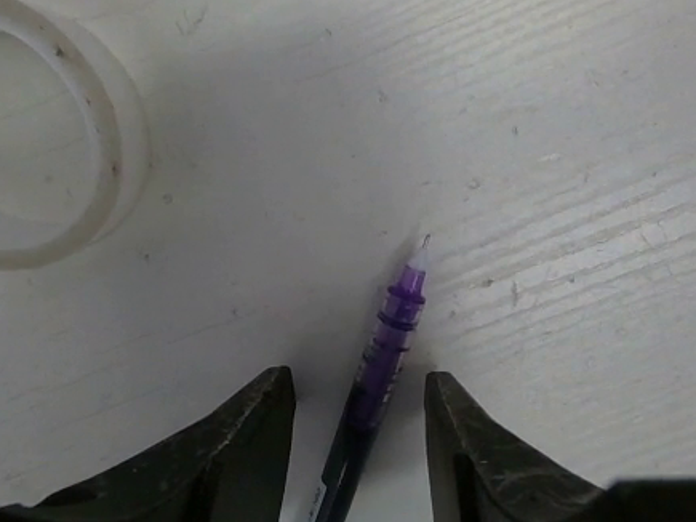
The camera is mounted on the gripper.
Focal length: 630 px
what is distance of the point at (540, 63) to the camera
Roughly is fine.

Approximately 5 inches.

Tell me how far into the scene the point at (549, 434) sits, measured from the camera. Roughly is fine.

Approximately 6 inches.

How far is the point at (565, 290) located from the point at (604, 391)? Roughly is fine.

Approximately 1 inch.

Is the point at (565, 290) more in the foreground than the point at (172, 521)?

No.

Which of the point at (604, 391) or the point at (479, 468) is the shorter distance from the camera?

The point at (479, 468).

